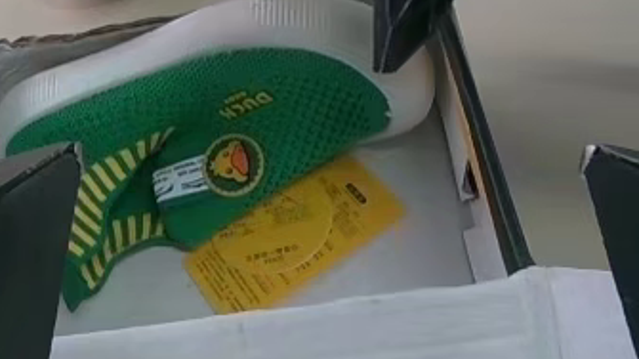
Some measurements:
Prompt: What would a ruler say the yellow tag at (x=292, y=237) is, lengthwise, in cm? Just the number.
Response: 7.4

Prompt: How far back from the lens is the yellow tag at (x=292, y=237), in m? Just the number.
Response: 0.266

